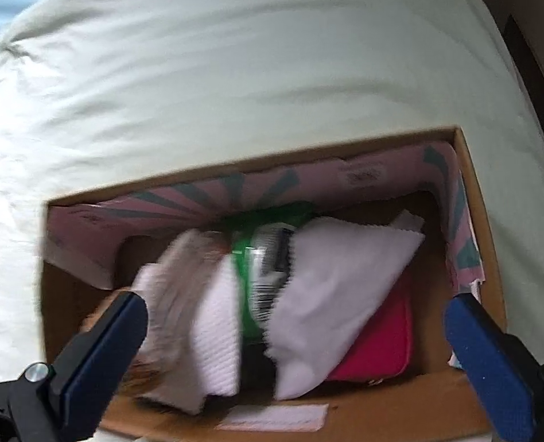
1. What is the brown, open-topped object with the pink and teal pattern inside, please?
A cardboard box
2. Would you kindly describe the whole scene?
An open cardboard box with a pink and teal patterned inside sits on a pale, wrinkled sheet. It holds pale cloths, a green item with a shiny silver part, and a bright red item. Two dark blue gripper fingers reach in from the lower left and lower right.
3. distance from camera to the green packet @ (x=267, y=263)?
~209 mm
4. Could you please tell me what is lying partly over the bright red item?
A greyish-white cloth is lying partly over the bright red item.
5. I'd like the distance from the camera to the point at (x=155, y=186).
~207 mm
